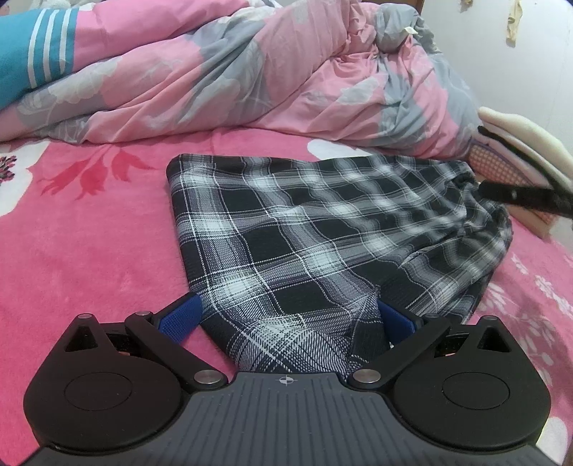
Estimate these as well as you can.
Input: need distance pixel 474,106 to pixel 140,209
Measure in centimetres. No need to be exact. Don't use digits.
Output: Eighty-four centimetres.
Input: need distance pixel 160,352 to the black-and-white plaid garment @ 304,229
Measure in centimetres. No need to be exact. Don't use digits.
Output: Sixteen centimetres.
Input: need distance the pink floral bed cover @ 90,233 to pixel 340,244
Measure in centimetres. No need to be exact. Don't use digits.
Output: Twenty centimetres.
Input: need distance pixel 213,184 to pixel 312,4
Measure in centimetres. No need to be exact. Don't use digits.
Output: Forty-two centimetres.
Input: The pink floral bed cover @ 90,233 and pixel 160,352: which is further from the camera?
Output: The pink floral bed cover @ 90,233.
